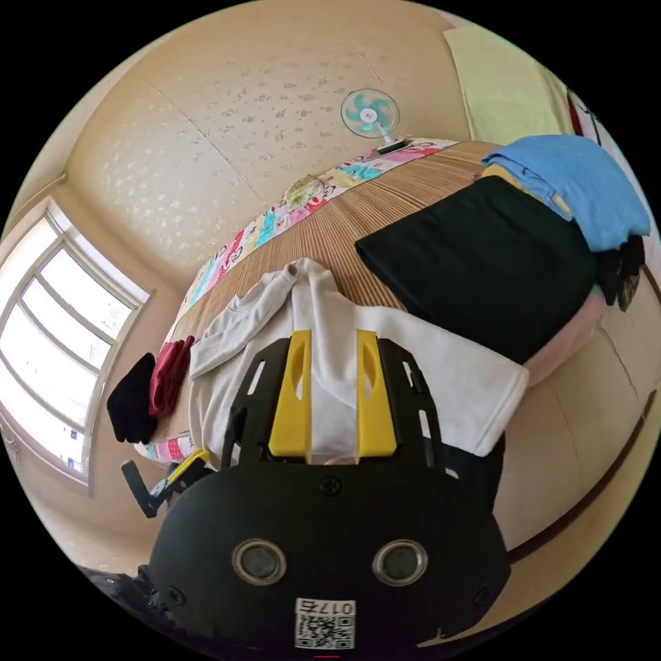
The image puts the spot at (251,248) at a depth of 40.8 inches.
A straight line from the spot at (467,325) to the spot at (215,297) would be 42.8 inches long.
The actual distance between the spot at (251,248) and the spot at (319,259) is close to 28.1 inches.
The camera sees the spot at (383,178) at a depth of 27.4 inches.
The distance between the lens and the spot at (319,259) is 22.0 inches.
A straight line from the spot at (384,235) to the spot at (478,270) would be 8.4 inches long.
